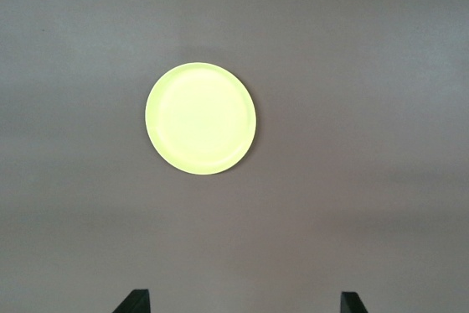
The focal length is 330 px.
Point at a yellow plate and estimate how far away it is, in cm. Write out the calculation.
Location: (199, 109)
Opposite edges: (201, 63), (201, 174)
Span in pixels = 174 - 63 = 111 px
True span ≈ 18.5 cm
Distance from the camera = focal length × true span / span in pixels = 330 × 18.5 / 111 = 55.0 cm
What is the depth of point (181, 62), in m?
0.54
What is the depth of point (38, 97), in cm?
54.9
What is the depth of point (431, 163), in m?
0.58
